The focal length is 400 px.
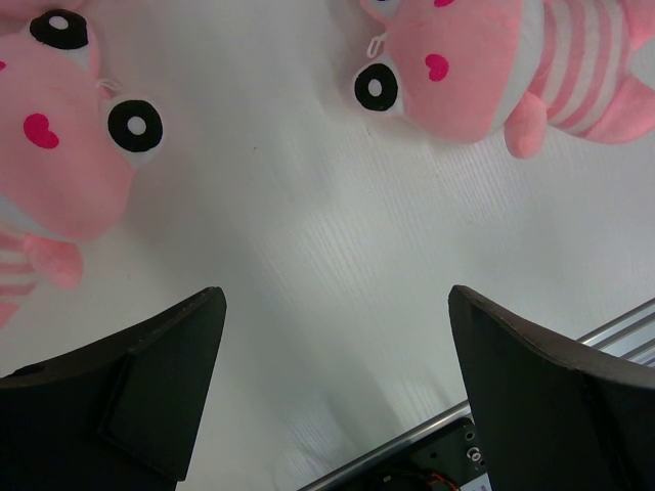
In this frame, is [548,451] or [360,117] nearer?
[548,451]

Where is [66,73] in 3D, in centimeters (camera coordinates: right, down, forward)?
(-14.3, -9.3, 21.2)

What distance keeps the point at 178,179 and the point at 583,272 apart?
0.36 metres

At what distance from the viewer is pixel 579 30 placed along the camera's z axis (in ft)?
0.81

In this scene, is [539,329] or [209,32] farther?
[209,32]

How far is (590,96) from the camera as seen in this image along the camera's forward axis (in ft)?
0.84

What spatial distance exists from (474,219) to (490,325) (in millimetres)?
249

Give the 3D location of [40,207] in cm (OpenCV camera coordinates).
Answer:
(-15.3, -2.0, 20.7)

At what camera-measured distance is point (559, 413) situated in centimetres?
7.4

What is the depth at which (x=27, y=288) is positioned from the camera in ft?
0.85

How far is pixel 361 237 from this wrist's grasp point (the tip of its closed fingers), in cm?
18.1

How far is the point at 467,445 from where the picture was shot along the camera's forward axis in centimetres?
39.6

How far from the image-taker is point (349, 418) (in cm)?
37.4

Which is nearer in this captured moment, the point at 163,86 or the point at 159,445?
the point at 159,445

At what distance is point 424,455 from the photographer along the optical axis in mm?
393

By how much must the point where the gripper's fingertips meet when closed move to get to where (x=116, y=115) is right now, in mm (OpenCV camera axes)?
(-122, -92, 72)

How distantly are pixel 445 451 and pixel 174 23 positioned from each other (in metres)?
0.44

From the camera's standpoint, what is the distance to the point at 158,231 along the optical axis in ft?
0.98

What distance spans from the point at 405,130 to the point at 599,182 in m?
0.18

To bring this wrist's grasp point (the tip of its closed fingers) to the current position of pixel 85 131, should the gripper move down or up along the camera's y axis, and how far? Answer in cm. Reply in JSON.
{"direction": "up", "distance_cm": 8.0}

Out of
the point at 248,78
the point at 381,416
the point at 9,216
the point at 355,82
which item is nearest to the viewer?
the point at 9,216

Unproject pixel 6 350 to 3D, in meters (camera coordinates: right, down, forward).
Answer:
(-0.252, 0.081, 0.306)

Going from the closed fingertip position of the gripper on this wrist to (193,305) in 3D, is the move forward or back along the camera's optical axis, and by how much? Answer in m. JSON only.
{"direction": "back", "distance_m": 0.029}

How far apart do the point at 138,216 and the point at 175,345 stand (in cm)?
22.1

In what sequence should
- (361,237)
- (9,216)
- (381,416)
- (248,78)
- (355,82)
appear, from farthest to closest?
(381,416) > (361,237) > (248,78) > (355,82) > (9,216)

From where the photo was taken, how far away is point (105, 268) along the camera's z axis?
301mm

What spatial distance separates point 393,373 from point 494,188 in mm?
187
